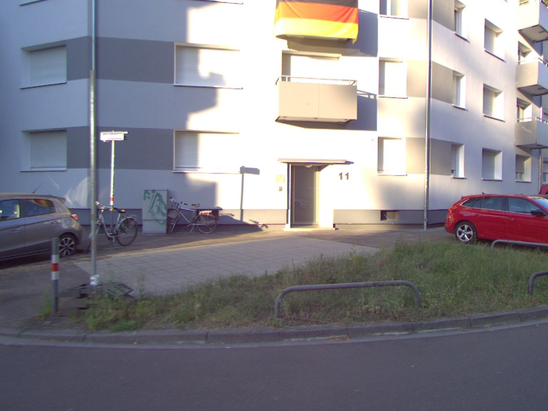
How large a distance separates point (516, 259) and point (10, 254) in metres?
10.2

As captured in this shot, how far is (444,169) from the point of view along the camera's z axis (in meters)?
15.5

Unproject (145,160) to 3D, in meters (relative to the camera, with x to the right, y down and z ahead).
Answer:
(-4.24, -1.41, 13.37)

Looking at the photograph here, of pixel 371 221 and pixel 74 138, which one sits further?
pixel 371 221

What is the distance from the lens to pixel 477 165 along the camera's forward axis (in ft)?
56.3

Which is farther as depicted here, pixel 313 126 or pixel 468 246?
pixel 313 126

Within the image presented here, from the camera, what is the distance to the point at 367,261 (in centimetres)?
804

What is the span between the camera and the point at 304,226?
1445 cm

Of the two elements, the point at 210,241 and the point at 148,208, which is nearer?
the point at 210,241

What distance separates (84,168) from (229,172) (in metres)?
4.70

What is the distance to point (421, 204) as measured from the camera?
1489 centimetres

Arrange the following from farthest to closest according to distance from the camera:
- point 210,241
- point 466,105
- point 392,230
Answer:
point 466,105 > point 392,230 > point 210,241

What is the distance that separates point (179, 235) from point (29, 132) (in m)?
6.98

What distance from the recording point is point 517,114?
19.9m

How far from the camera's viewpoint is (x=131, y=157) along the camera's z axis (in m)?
13.3

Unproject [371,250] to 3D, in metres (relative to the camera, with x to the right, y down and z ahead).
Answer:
(2.09, 0.93, 8.64)

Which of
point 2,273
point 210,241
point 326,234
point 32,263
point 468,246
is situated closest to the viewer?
point 2,273

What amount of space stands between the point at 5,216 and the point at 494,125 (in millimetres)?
18794

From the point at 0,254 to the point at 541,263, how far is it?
10.2 metres

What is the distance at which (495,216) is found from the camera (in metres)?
11.0

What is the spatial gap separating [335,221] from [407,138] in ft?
13.2

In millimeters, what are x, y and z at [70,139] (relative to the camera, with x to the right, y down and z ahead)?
(-6669, -2094, 13385)

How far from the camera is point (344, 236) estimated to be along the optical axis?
12262 millimetres
